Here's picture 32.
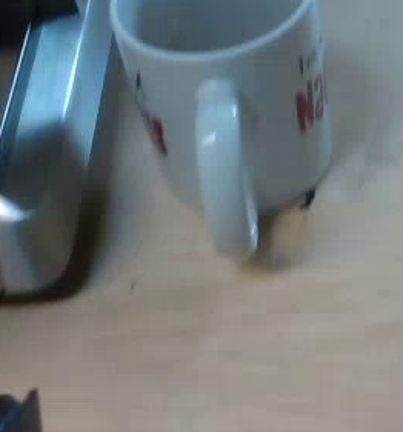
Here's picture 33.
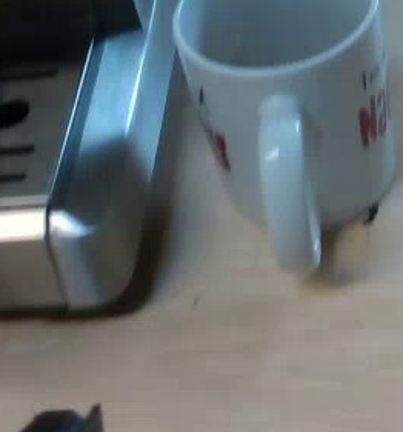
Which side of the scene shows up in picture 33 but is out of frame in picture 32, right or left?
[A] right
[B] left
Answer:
[B] left
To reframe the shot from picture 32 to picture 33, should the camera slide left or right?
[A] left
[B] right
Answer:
[A] left
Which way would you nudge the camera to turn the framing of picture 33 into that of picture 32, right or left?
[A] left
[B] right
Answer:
[B] right
